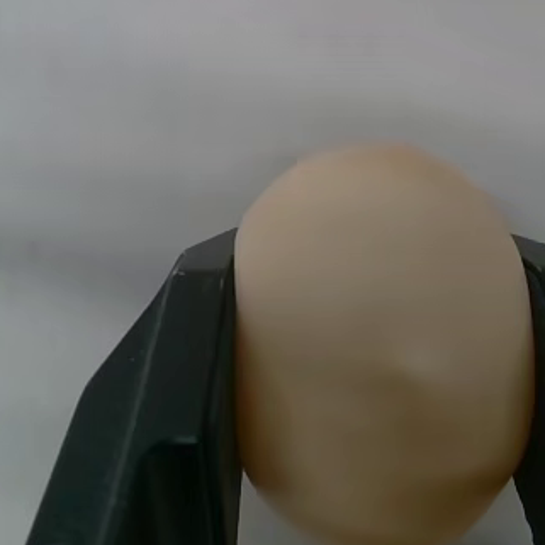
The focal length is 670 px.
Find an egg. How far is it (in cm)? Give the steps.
Location: (386, 359)
Opposite edges: (236, 356), (531, 351)
Apparent size = sqrt((531 - 236)^2 + (356 - 351)^2) = 295 px
Real size: about 3.2 cm
Depth = focal length * real size / apparent size = 670 * 3.2 / 295 = 7.3 cm
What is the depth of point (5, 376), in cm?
9.5
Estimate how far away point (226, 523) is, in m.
0.06
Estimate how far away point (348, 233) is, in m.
0.07
